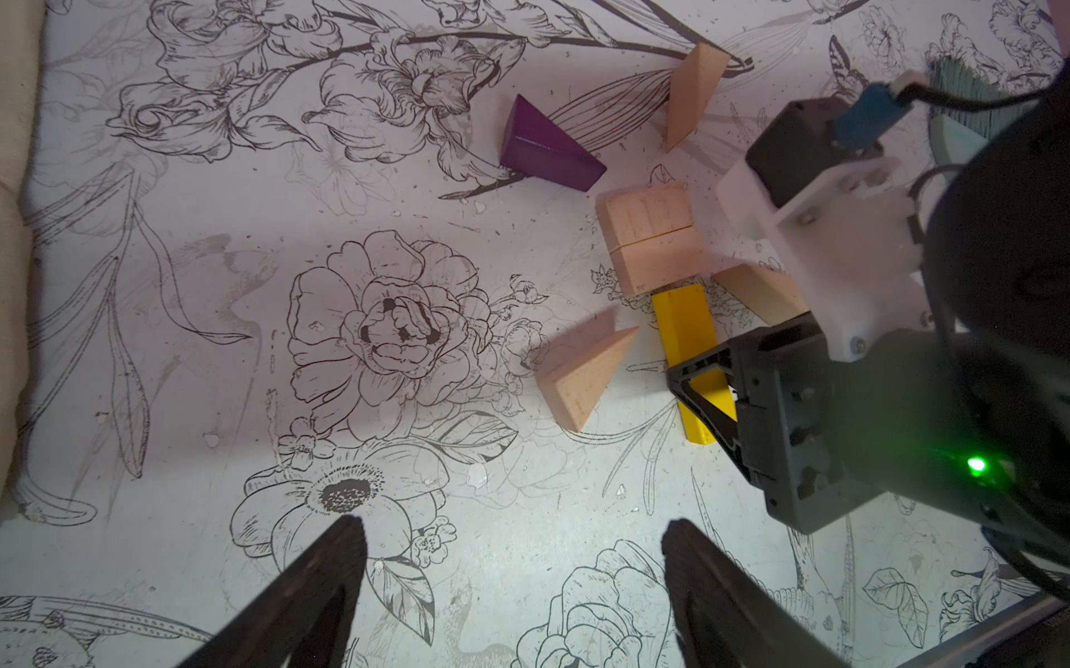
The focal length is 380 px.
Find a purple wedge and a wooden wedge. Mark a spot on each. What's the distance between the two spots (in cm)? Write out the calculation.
Purple wedge: pixel (547, 148), depth ~ 20.8 cm
Wooden wedge: pixel (584, 374), depth ~ 19.6 cm
Offset across the image ~ 11.8 cm
Depth offset = 20.8 - 19.6 = 1.2 cm
Distance = sqrt(offset across the image**2 + depth offset**2) = sqrt(11.8**2 + 1.2**2) = 11.9 cm
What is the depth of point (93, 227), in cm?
17.4
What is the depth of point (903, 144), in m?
0.334
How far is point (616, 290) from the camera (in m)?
0.241
